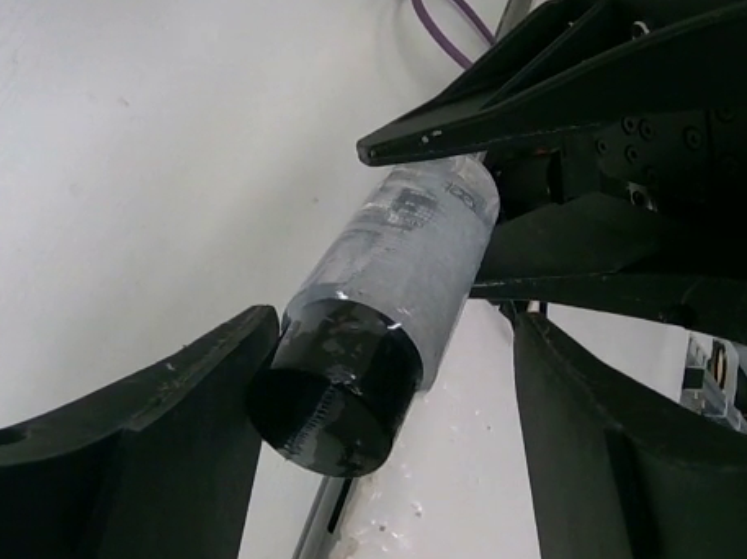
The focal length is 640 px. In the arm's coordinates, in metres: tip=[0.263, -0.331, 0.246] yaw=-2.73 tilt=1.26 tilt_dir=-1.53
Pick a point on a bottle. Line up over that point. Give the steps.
Bottle: pixel (366, 327)
Where the gripper would land: (49, 348)
Error right in the picture ~ -0.019 m, ignoring height (the point only appears right of the landing spot because of the viewpoint)
Error up in the picture ~ -0.004 m
Picture right, in the arm's axes = (cos(yaw), sin(yaw)) = (cos(-2.73), sin(-2.73)) = (-0.916, -0.400)
Picture up, in the arm's axes = (-sin(yaw), cos(yaw)) = (0.400, -0.916)
Move = error right * picture right + error up * picture up = -0.019 * (-0.916, -0.400) + (-0.004) * (0.400, -0.916) = (0.016, 0.011) m
Target = tip + move = (0.263, -0.331) + (0.016, 0.011) = (0.279, -0.320) m
Distance to move = sqrt(0.016**2 + 0.011**2) = 0.019 m
Lined up before moving (within 0.02 m)? 0.019 < 0.02, so yes
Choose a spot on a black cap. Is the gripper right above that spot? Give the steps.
Black cap: pixel (331, 401)
Where the gripper would land: (49, 348)
Error right in the picture ~ -0.028 m, ignoring height (the point only appears right of the landing spot because of the viewpoint)
Error up in the picture ~ -0.017 m
Picture right, in the arm's axes = (cos(yaw), sin(yaw)) = (cos(-2.73), sin(-2.73)) = (-0.916, -0.400)
Picture up, in the arm's axes = (-sin(yaw), cos(yaw)) = (0.400, -0.916)
Move = error right * picture right + error up * picture up = -0.028 * (-0.916, -0.400) + (-0.017) * (0.400, -0.916) = (0.019, 0.027) m
Target = tip + move = (0.263, -0.331) + (0.019, 0.027) = (0.282, -0.304) m
Distance to move = sqrt(0.019**2 + 0.027**2) = 0.033 m
Lined up (within 0.02 m)? 0.033 >= 0.02, so no
